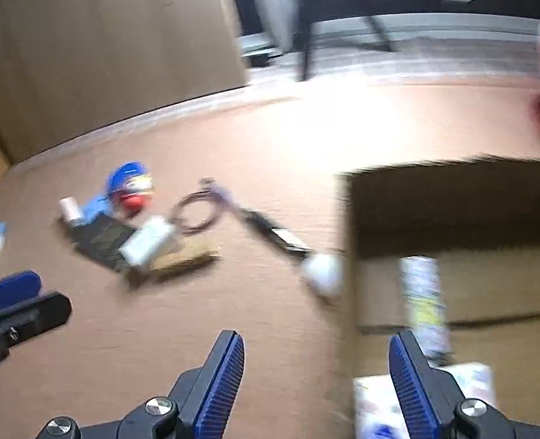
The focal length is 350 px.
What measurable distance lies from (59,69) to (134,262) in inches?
16.71

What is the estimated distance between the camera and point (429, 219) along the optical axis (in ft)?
0.801

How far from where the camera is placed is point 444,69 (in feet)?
1.309

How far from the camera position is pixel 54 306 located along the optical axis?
0.157 m

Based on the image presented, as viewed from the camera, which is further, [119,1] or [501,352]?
[119,1]

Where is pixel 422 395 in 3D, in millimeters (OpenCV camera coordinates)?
(37, 44, 74)

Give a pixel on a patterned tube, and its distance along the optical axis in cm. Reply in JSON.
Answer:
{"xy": [423, 303], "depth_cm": 20.2}

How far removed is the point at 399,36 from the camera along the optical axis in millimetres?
484

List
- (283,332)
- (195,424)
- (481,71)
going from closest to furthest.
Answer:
(195,424) → (283,332) → (481,71)

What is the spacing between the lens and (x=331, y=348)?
0.223 metres

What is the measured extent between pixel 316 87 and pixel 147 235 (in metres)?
0.276

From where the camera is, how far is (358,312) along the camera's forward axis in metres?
0.221

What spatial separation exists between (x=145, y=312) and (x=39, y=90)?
499mm

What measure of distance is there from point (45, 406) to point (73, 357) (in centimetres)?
6.1

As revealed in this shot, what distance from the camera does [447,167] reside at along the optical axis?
0.211 m

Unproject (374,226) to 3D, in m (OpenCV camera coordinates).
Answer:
(0.078, 0.005, 0.258)

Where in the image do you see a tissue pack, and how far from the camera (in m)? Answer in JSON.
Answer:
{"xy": [380, 428], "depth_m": 0.152}

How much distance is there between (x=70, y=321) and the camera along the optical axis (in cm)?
30.5

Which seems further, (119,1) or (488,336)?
(119,1)
